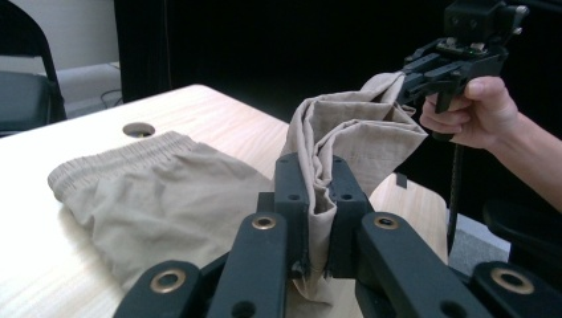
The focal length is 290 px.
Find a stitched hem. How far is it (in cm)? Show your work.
Location: (81, 171)
Endpoints: (51, 187), (183, 135)
Size in the image = sqrt((183 - 51)^2 + (187 - 135)^2) = 142 px
Real size: about 16.7 cm
Depth = focal length * real size / size in the image = 290 * 16.7 / 142 = 34.1 cm
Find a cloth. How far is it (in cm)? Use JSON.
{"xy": [351, 125], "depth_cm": 12.7}
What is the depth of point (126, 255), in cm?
27.3
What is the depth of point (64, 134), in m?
0.426
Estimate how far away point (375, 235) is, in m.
0.067
